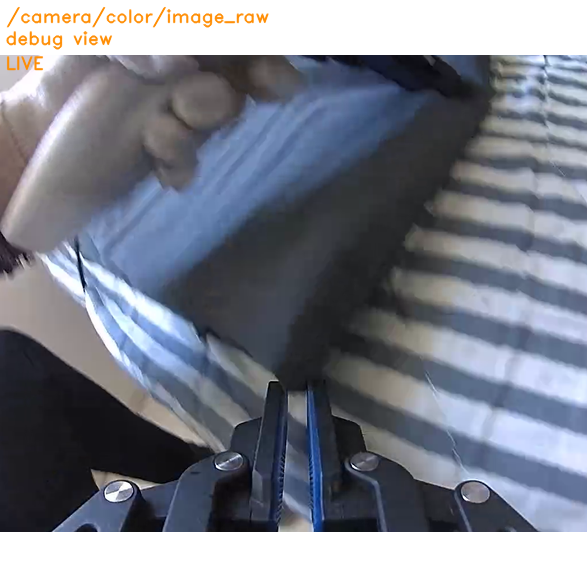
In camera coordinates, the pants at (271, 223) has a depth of 16.1 cm.
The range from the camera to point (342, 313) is 13.2 cm.
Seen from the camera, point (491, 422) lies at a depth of 9.3 cm.
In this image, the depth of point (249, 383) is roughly 14.0 cm.
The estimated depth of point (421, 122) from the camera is 15.1 cm.
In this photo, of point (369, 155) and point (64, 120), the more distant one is point (369, 155).
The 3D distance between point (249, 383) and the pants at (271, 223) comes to 7.2 cm.
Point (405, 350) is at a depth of 12.1 cm.
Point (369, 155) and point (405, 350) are 9.1 cm apart.
